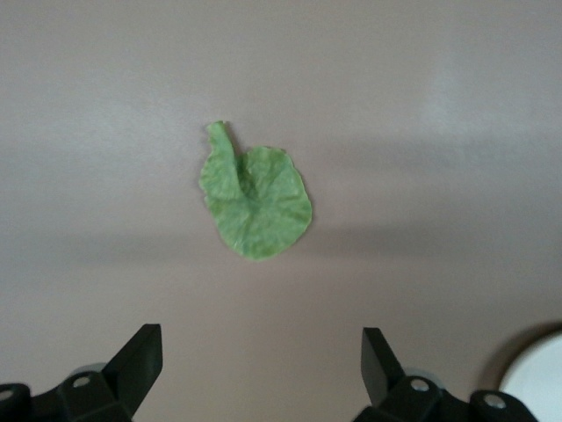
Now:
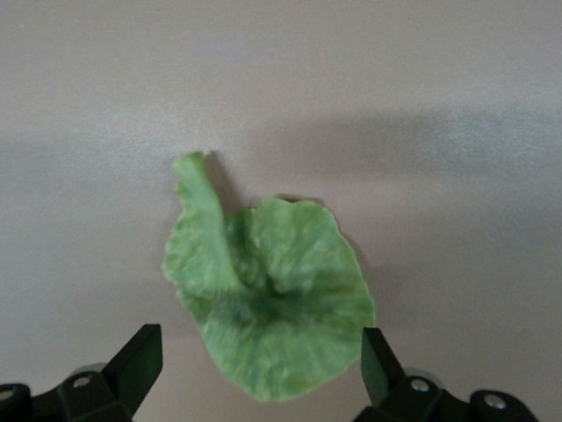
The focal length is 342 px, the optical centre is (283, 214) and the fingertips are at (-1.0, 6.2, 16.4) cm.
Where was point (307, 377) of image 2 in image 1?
[275, 247]
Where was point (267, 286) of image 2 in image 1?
[255, 195]
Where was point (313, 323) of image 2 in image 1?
[278, 216]
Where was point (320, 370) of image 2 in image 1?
[282, 243]
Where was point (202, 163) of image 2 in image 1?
[223, 127]
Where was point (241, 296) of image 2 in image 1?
[241, 200]
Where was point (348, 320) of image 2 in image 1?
[297, 214]
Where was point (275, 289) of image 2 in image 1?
[259, 197]
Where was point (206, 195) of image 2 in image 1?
[226, 143]
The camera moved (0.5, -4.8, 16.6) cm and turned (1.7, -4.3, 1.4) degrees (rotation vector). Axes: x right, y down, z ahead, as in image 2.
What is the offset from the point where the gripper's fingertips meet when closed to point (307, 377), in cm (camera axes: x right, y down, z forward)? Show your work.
Same point in image 1: (275, 247)
Lens distortion: small
Without the rotation = (275, 247) rotated by (-1.7, 4.3, -1.4) degrees = (302, 257)
Disparity in y = 257 - 377 = -120 px
Pixels from centre = 257 - 214 = 43 px
Depth = (focal length * move down - pixels from centre * move ahead) / disparity = (342 * (-4.8) - 43 * 16.6) / (-120) = (-1641.6 - 713.8) / (-120) = -2355.4 / (-120) = 19.6 cm
Right of the camera = (x - centre x) * depth / focal length = (307 - 283) * 19.6 / 342 = 1.4 cm
Down from the camera = (y - centre y) * depth / focal length = (377 - 214) * 19.6 / 342 = 9.3 cm
From the fingertips = (right, down, depth) - fingertips = (1.4, 9.3, 19.6) - (-1.0, 6.2, 16.4) = (2.4, 3.1, 3.2) cm
If I closed now, would that point be between the fingertips? no
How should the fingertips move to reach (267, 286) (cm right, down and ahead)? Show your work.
Same point in image 1: (255, 195)
Lens distortion: small
Without the rotation = (255, 195) rotated by (-1.7, 4.3, -1.4) degrees = (280, 206)
Disparity in y = 206 - 286 = -80 px
Pixels from centre = 206 - 214 = -8 px
Depth = (focal length * move down - pixels from centre * move ahead) / disparity = (342 * (-4.8) - (-8) * 16.6) / (-80) = (-1641.6 - (-132.8)) / (-80) = -1508.8 / (-80) = 18.9 cm
Right of the camera = (x - centre x) * depth / focal length = (267 - 283) * 18.9 / 342 = -0.9 cm
Down from the camera = (y - centre y) * depth / focal length = (286 - 214) * 18.9 / 342 = 4.0 cm
From the fingertips = (right, down, depth) - fingertips = (-0.9, 4.0, 18.9) - (-1.0, 6.2, 16.4) = (0.1, -2.2, 2.5) cm
If I closed now, would that point be between the fingertips? no
